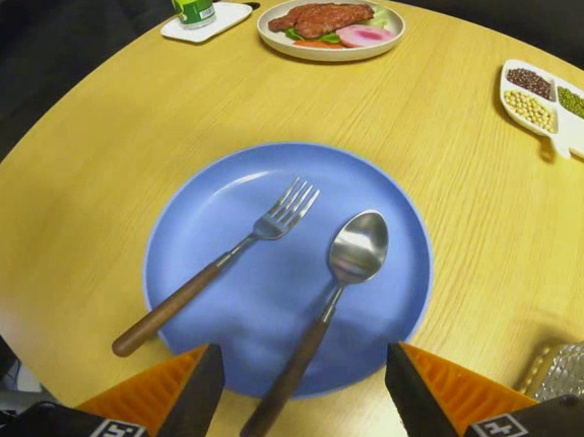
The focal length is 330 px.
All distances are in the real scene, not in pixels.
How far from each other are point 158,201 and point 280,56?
26.1 cm

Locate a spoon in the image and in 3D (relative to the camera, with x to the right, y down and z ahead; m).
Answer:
(327, 308), at (0.023, 0.069, 0.213)

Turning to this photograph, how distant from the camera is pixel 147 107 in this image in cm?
35.6

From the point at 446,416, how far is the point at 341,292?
14.4cm

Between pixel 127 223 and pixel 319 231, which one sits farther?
pixel 127 223

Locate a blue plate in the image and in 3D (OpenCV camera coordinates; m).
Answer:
[217, 202], at (-0.060, -0.015, 0.264)

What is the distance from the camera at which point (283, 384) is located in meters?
0.168

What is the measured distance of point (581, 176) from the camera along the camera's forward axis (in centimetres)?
25.0

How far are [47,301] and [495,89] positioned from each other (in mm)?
558

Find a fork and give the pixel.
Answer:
(228, 258)

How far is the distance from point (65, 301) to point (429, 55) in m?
0.526

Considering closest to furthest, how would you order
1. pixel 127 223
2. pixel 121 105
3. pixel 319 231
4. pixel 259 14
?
pixel 319 231 < pixel 127 223 < pixel 121 105 < pixel 259 14

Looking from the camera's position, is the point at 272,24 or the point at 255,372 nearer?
the point at 255,372

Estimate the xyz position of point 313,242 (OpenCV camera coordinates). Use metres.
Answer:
(0.016, 0.021, 0.245)

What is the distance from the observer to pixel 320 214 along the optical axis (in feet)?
0.837

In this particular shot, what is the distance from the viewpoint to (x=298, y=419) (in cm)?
18.4

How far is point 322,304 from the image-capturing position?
0.220m

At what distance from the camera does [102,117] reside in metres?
0.362

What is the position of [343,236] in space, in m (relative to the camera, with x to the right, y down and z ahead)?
(0.038, 0.015, 0.240)

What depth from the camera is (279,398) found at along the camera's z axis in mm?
159
